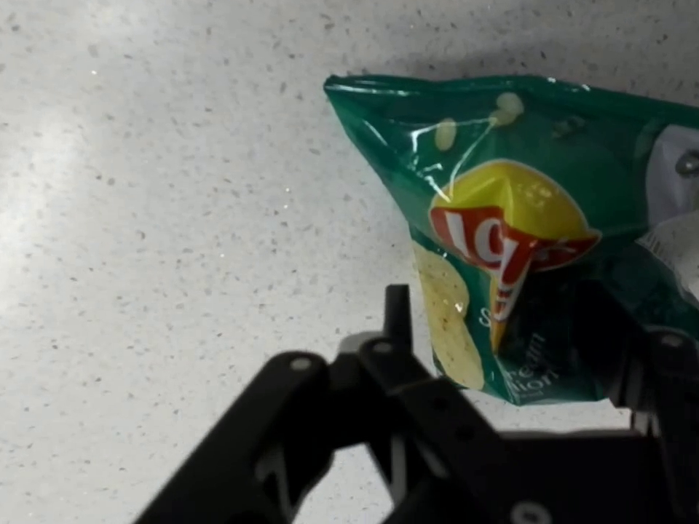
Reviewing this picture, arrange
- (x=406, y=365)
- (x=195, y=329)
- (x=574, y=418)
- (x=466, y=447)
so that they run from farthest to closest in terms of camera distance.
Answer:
(x=574, y=418), (x=195, y=329), (x=406, y=365), (x=466, y=447)

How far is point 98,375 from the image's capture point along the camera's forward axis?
0.838 ft

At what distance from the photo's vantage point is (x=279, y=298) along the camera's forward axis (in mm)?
234

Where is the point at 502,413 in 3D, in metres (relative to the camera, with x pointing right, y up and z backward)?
(0.077, -0.077, -0.264)

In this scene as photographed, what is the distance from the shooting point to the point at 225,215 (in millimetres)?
214

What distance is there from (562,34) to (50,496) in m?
0.330

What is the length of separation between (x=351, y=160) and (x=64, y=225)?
114 mm

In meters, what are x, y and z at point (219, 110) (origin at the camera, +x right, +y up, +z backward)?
(-0.046, 0.054, -0.193)

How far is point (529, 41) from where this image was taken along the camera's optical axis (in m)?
0.179

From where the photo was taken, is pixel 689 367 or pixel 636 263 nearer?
pixel 689 367

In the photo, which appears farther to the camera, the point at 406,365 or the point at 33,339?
the point at 33,339

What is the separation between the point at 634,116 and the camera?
0.129 m

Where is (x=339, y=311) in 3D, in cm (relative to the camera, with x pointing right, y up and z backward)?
(-0.4, -2.2, -23.8)

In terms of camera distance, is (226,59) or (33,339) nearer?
(226,59)

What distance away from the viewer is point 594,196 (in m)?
0.132

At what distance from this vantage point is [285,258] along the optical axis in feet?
0.735

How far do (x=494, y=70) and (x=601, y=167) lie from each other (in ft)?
0.228

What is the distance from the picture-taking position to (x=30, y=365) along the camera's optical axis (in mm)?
253

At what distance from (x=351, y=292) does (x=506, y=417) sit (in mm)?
109

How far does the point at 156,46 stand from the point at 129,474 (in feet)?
0.715

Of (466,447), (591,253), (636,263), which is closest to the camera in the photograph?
(466,447)

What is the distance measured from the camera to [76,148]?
0.201m

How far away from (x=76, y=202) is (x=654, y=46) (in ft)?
0.722
